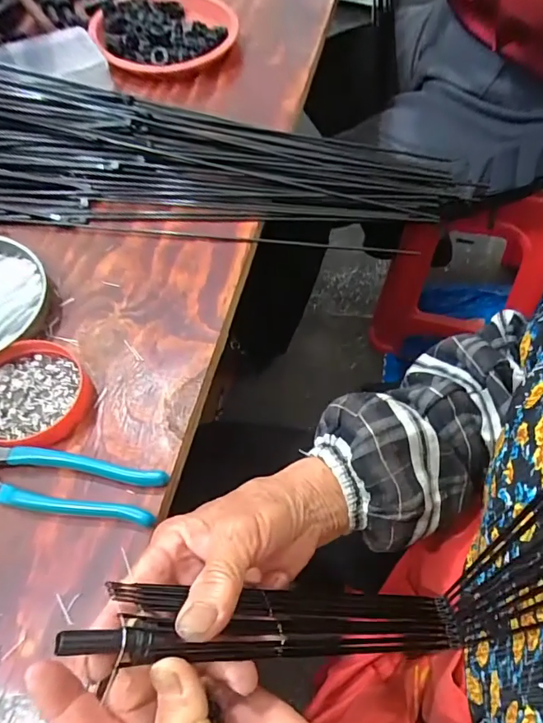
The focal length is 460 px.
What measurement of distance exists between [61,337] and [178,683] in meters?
0.287

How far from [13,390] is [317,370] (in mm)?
1013

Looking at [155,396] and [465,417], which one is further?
[155,396]

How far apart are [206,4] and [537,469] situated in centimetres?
67.0

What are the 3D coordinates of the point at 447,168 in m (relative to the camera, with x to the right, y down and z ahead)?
(0.287, -0.281, 0.765)

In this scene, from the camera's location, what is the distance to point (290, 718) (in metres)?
0.203

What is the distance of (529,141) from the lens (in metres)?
0.706

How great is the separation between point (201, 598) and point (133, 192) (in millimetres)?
381

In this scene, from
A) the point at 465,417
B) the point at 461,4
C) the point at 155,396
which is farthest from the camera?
the point at 461,4

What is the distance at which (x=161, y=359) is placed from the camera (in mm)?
382

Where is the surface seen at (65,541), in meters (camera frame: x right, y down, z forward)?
(-0.127, 0.123, 0.305)

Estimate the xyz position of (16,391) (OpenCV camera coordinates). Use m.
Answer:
(-0.175, 0.033, 0.371)

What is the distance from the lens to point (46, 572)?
295mm

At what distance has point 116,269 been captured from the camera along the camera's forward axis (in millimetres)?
439

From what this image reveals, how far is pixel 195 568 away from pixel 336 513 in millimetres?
91

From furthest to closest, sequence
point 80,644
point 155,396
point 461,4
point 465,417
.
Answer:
point 461,4, point 155,396, point 465,417, point 80,644

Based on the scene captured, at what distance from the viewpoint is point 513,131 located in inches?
27.93

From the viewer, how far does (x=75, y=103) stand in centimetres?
50.5

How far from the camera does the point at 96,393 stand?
1.205ft

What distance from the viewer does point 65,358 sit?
38.5 cm

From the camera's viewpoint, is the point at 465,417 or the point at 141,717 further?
the point at 465,417

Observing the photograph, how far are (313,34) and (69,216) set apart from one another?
49.3cm

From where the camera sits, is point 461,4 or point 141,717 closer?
point 141,717
